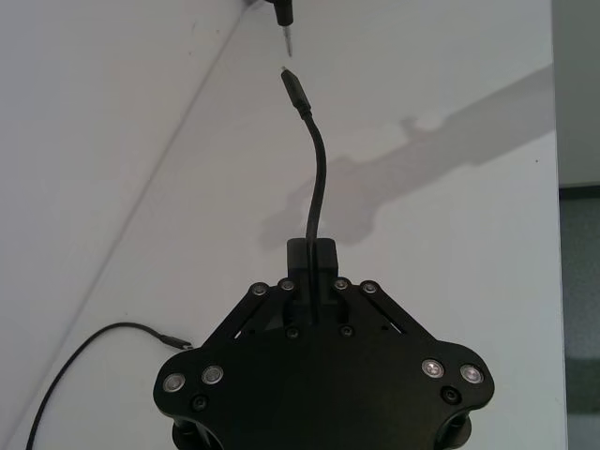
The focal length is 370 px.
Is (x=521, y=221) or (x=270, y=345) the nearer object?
(x=270, y=345)

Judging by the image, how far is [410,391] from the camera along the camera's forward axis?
9.8 centimetres

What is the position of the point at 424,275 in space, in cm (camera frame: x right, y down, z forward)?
(9.1, 3.5, 26.9)

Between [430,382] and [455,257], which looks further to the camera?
[455,257]

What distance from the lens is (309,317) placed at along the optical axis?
14.6cm

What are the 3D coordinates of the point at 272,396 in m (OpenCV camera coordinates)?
(-0.007, 0.045, 0.097)

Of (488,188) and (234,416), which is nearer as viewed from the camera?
(234,416)

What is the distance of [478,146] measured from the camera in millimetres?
308

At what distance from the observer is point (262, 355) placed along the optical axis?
0.108m

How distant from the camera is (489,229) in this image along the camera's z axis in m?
0.267

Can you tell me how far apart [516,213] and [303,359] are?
0.747ft

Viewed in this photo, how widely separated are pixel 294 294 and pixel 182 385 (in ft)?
0.199

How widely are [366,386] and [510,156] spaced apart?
264 millimetres

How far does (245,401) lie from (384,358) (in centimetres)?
4.1

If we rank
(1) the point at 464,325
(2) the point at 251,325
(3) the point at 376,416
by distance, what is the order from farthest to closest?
(1) the point at 464,325 > (2) the point at 251,325 > (3) the point at 376,416

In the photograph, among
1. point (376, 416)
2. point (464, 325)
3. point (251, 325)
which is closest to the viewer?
point (376, 416)

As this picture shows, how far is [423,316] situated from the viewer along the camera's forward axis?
0.834 ft

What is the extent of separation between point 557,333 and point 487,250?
0.066 meters

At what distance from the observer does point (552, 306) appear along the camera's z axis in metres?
0.226

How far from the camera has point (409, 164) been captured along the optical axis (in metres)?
0.327

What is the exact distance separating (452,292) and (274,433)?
0.200 m

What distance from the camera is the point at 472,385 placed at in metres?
0.099

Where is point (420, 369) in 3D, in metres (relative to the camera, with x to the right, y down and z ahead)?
(0.034, 0.040, 0.103)
